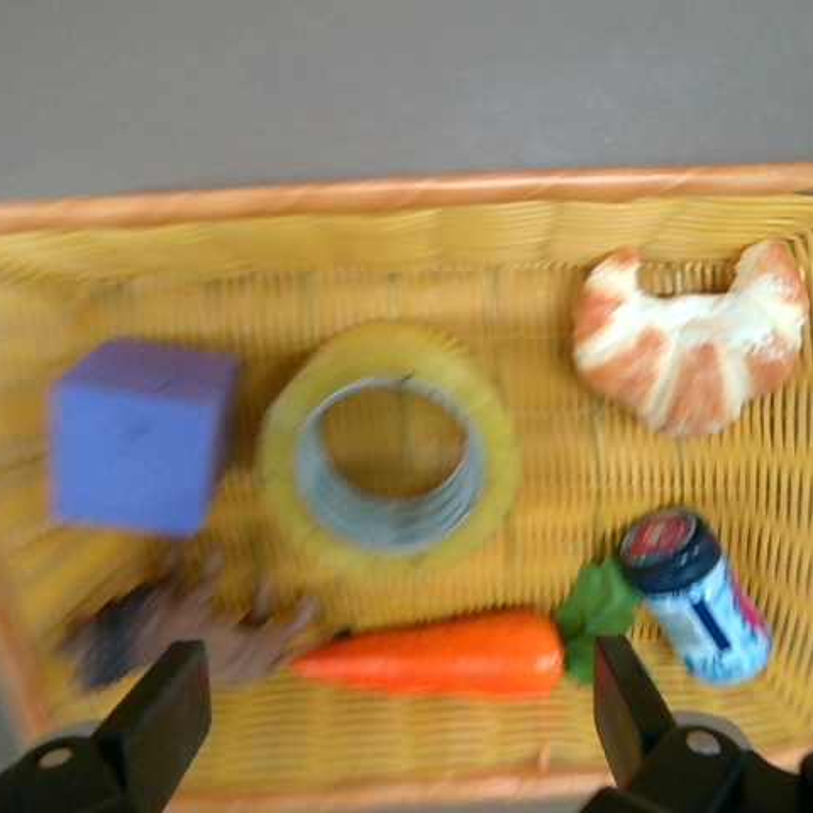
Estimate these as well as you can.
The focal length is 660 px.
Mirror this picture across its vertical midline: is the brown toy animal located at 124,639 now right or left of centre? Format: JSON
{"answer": "right"}
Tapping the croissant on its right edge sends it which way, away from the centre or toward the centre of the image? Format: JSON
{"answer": "toward the centre"}
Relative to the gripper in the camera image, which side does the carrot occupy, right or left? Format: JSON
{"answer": "right"}
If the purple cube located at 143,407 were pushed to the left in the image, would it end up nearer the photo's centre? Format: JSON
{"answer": "no"}
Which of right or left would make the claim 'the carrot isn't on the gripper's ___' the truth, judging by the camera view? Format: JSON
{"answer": "left"}
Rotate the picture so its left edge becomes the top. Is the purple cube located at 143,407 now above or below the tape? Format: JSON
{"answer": "above"}
